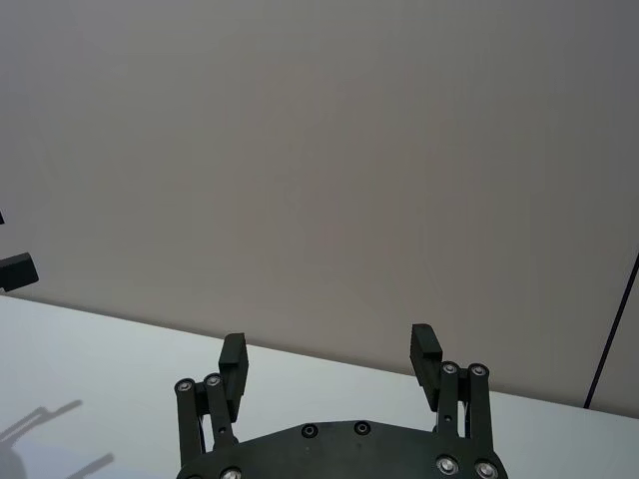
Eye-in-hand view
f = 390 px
For this image, determine the depth of the point at [119, 110]. No need to be exact.
Answer:
45 centimetres
The point at [405, 231] to the point at [588, 418], how far? No need to be exact.
Answer:
27 centimetres
Find the distance between the point at [405, 231] and the camera. No need to be exact.
Answer:
41 centimetres
Where along the depth axis is the point at [585, 103], counting from the camera? No need to be exact.
Answer:
33 centimetres
